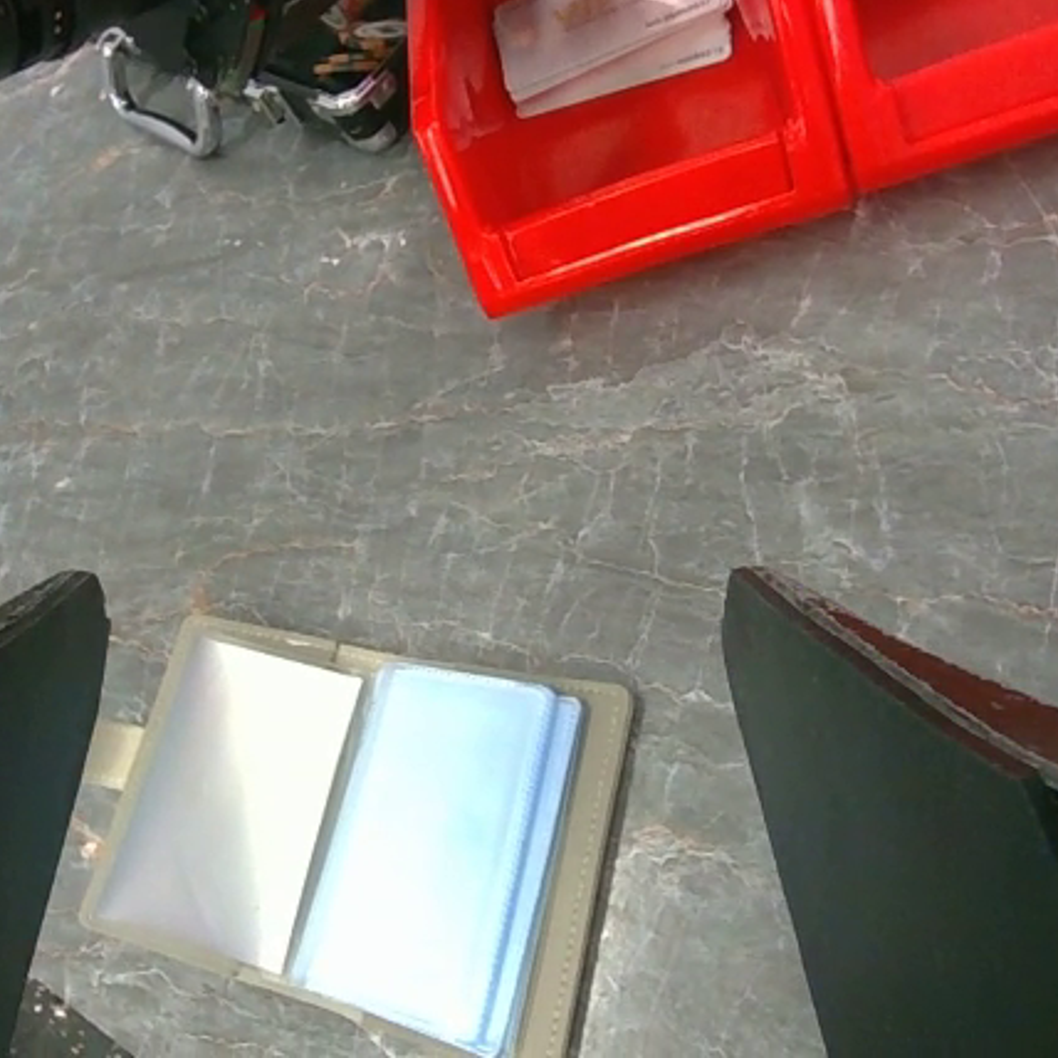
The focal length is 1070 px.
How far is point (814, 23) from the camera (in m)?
0.299
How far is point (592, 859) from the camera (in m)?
0.285
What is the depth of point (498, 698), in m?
0.313
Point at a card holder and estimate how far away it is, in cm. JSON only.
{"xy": [495, 1007], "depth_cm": 27.4}
